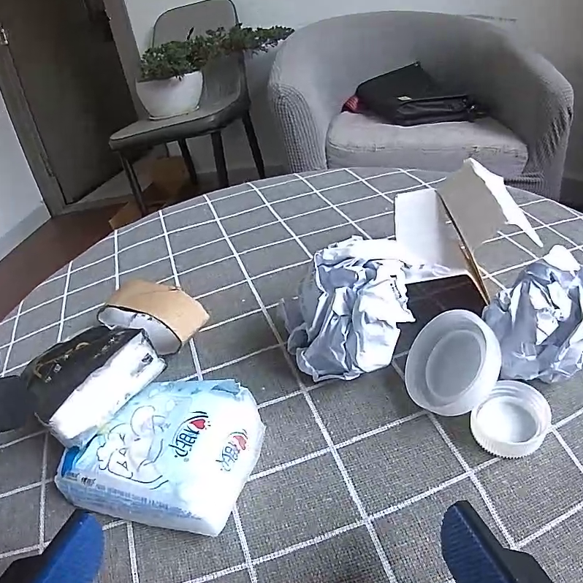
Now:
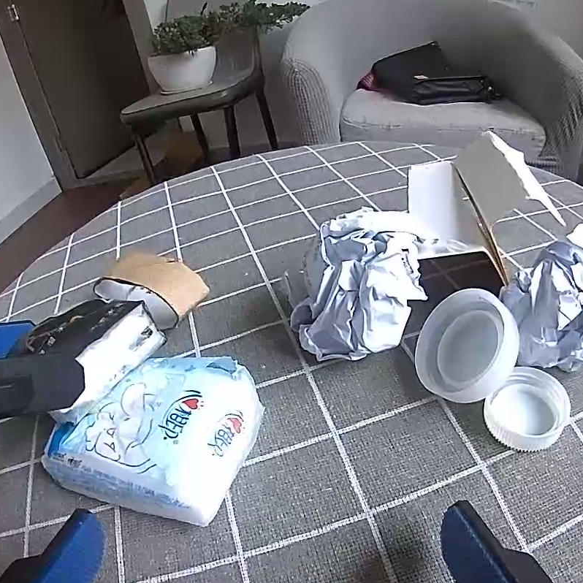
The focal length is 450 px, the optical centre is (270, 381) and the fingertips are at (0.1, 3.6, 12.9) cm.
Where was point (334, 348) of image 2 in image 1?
[330, 369]
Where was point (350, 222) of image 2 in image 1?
[341, 251]
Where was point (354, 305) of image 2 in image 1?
[348, 328]
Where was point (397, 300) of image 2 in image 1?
[387, 323]
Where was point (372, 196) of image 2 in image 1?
[361, 222]
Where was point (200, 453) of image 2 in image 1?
[209, 469]
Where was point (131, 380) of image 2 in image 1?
[139, 403]
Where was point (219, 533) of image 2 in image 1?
[228, 543]
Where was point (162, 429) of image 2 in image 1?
[172, 448]
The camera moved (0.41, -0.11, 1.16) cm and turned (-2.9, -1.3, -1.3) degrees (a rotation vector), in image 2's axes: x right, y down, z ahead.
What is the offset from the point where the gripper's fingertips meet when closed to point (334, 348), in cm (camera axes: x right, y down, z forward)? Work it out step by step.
In image 1: (330, 369)
Lens distortion: small
With the camera's turn undone = (330, 369) rotated by (2.9, 1.3, 1.3) degrees = (341, 348)
Parallax in x = 341 - 334 = 7 px, too small to triangulate
Depth by eye ≈ 16.4 cm
Right of the camera = (x - centre x) * depth / focal length = (334 - 270) * 16.4 / 450 = 2.3 cm
Down from the camera = (y - centre y) * depth / focal length = (348 - 381) * 16.4 / 450 = -1.2 cm
From the fingertips = (right, down, depth) - fingertips = (2.3, -1.2, 16.4) - (0.1, 3.6, 12.9) = (2.2, -4.8, 3.5) cm
If I closed now, would that point be between the fingertips? no
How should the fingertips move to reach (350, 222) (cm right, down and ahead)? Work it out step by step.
In image 1: (341, 251)
Lens distortion: small
With the camera's turn undone = (341, 251) rotated by (2.9, 1.3, 1.3) degrees = (356, 227)
Parallax in x = 356 - 350 = 6 px, too small to triangulate
Depth by eye ≈ 16.0 cm
Right of the camera ≈ 3.0 cm
Down from the camera ≈ -6.0 cm
From the fingertips = (right, down, depth) - fingertips = (3.0, -6.0, 16.0) - (0.1, 3.6, 12.9) = (2.9, -9.6, 3.1) cm
If I closed now, would that point be between the fingertips? no
